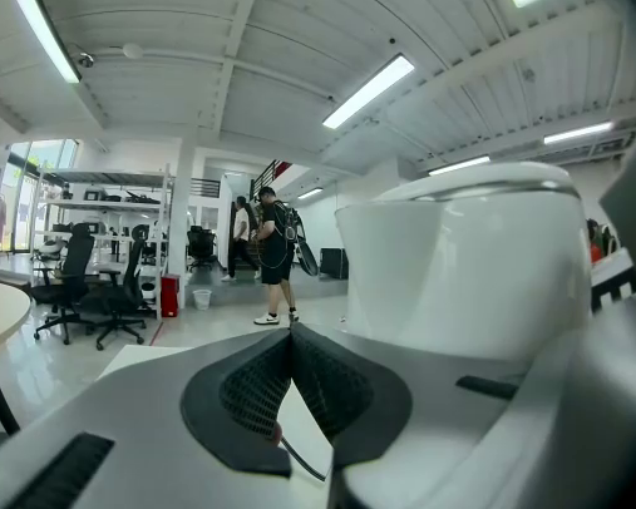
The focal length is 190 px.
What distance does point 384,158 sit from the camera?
343.6 centimetres

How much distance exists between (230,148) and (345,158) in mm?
2165

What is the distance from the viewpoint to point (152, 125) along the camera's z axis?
5.715 feet

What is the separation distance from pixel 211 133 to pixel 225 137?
226 millimetres

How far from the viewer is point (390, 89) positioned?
1679 mm

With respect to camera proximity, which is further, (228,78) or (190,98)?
(190,98)

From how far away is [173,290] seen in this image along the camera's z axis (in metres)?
1.894

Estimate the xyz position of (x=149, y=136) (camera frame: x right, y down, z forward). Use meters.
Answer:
(-2.390, -1.713, 1.767)

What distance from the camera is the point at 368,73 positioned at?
146.0 cm

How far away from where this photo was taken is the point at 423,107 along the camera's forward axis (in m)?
1.912

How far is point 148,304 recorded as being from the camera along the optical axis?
1.644m

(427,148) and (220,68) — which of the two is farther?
(427,148)

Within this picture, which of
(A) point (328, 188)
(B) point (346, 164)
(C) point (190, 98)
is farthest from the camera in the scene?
(A) point (328, 188)

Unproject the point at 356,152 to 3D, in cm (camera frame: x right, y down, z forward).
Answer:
(76.3, -186.2, 321.3)

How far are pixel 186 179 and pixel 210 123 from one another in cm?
93.1

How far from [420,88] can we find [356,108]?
0.853 m

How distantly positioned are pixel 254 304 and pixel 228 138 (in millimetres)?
2690

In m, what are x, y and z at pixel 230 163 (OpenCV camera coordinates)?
(-2.471, -2.618, 4.660)

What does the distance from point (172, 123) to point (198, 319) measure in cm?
286.5

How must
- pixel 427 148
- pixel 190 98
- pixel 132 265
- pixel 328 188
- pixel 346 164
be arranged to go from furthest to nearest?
pixel 328 188
pixel 346 164
pixel 427 148
pixel 190 98
pixel 132 265

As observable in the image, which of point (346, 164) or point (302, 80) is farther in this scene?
point (346, 164)

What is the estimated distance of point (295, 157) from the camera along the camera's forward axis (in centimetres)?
309.4

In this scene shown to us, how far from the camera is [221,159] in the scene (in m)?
4.567
